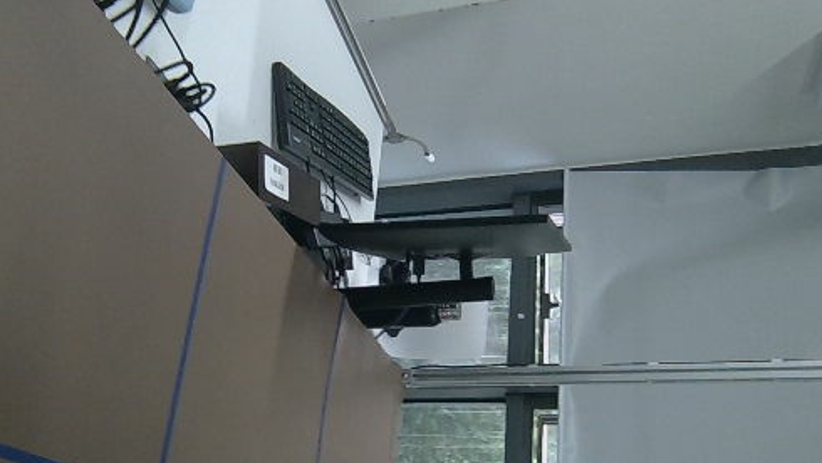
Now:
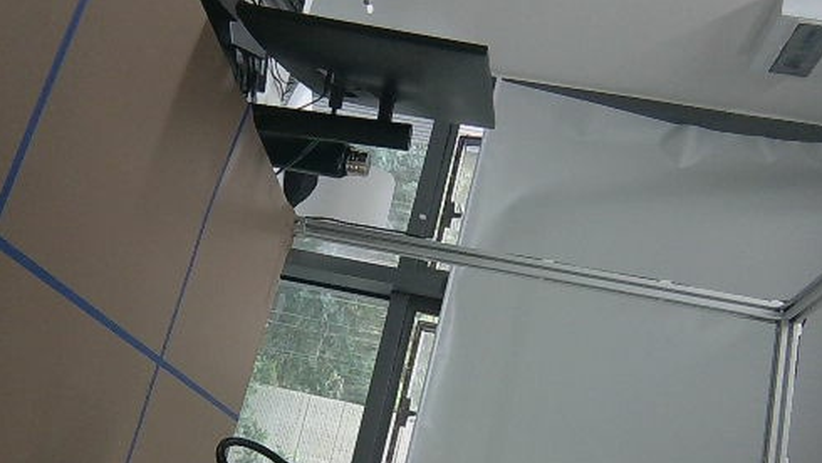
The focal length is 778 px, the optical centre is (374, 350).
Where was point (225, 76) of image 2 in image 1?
[318, 280]
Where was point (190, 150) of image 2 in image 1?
[300, 357]
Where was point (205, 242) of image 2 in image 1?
[327, 428]
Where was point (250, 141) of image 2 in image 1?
[350, 325]
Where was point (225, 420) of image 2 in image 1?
out of view
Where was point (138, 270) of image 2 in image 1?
out of view
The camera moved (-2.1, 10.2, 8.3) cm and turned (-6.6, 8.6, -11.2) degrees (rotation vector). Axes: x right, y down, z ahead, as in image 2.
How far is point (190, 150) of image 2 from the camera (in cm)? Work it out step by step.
In image 1: (300, 357)
Lens distortion: small
With the camera's turn undone = (300, 357) rotated by (6.6, -8.6, 11.2) degrees = (188, 240)
Parallax in y = 240 - 150 = 90 px
Pixels from centre = 240 - 350 = -110 px
Depth = (focal length * move down - pixels from centre * move ahead) / parallax = (778 * 10.2 - (-110) * 8.3) / 90 = (7935.6 - (-913)) / 90 = 8848.6 / 90 = 98.3 cm
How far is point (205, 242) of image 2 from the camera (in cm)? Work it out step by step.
In image 1: (327, 428)
Lens distortion: small
With the camera's turn undone = (327, 428) rotated by (6.6, -8.6, 11.2) degrees = (203, 317)
Parallax in y = 317 - 242 = 75 px
Pixels from centre = 317 - 350 = -33 px
Depth = (focal length * move down - pixels from centre * move ahead) / parallax = (778 * 10.2 - (-33) * 8.3) / 75 = (7935.6 - (-273.9)) / 75 = 8209.5 / 75 = 109.5 cm
